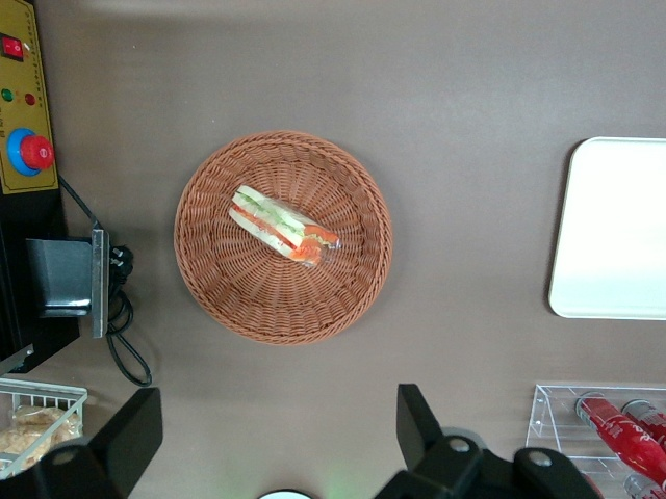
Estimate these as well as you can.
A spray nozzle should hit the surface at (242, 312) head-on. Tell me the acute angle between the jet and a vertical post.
Around 55°.
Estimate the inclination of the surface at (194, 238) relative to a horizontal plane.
Around 59°.
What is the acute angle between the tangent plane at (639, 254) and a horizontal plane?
Around 0°.
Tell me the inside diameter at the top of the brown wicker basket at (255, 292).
Around 27 cm.
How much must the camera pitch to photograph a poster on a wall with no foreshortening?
Around 77°.
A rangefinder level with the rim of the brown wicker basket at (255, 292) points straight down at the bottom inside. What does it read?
Around 4 cm.
